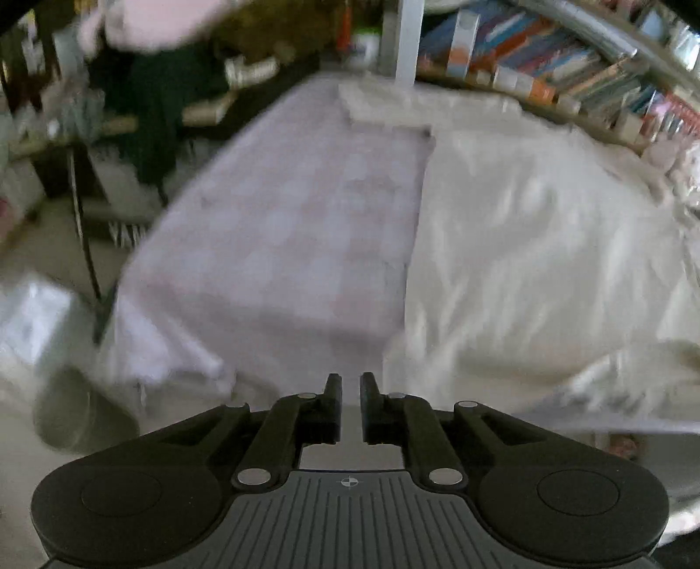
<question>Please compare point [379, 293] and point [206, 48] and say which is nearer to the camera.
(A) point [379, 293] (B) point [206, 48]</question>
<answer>(A) point [379, 293]</answer>
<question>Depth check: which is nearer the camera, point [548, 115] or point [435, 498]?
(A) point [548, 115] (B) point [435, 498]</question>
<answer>(B) point [435, 498]</answer>
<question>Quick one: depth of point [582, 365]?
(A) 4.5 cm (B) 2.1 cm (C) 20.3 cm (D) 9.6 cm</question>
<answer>(C) 20.3 cm</answer>
